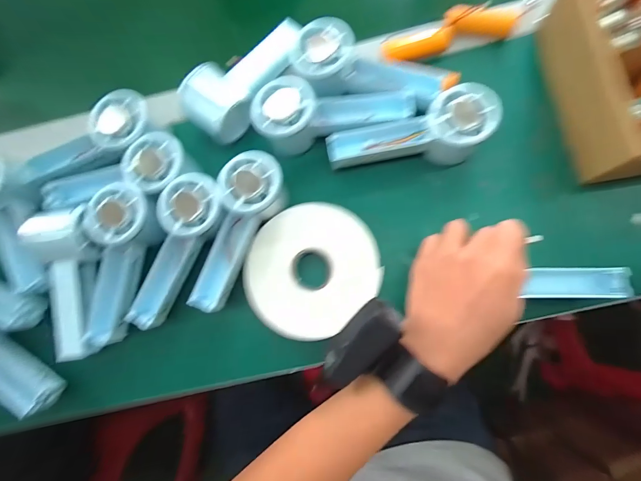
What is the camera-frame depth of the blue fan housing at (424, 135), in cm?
32.7
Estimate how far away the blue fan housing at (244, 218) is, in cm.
33.3
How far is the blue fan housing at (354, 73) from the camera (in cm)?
33.9
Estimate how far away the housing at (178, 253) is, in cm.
33.1
